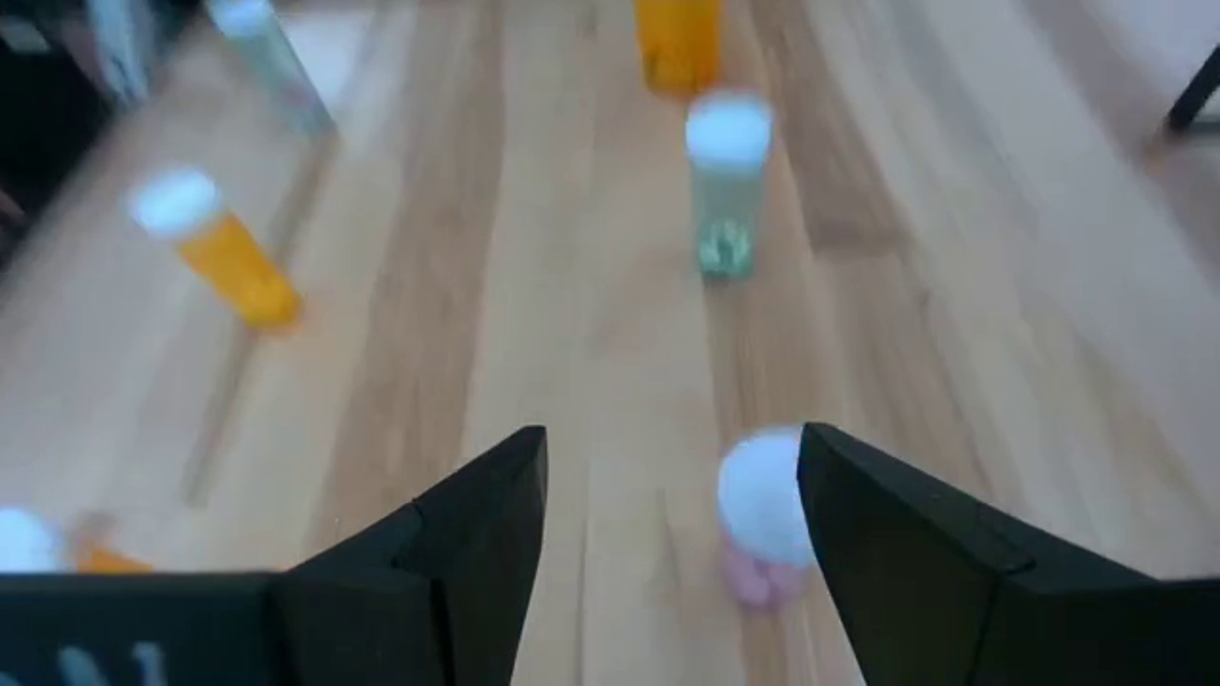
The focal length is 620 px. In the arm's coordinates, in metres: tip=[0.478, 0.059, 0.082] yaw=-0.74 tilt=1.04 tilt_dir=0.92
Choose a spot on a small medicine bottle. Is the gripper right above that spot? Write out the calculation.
Small medicine bottle: at (767, 513)
Where the gripper would land: (699, 597)
Gap right in the image ≈ 0.015 m
Gap up in the image ≈ -0.002 m
Image right, in the arm's axes = (cos(yaw), sin(yaw)) = (cos(-0.74), sin(-0.74)) = (0.738, -0.674)
Image up, in the arm's axes = (-sin(yaw), cos(yaw)) = (0.674, 0.738)
Move = gap right × image right + gap up × image up = 0.015 × (0.738, -0.674) + (-0.002) × (0.674, 0.738) = (0.010, -0.012) m
Goal = tip + move = (0.478, 0.059) + (0.010, -0.012) = (0.488, 0.047) m
Length of the move = √(0.010² + (-0.012)²) = 0.016 m
Lined up (within 0.02 m)? 0.016 < 0.02, so yes
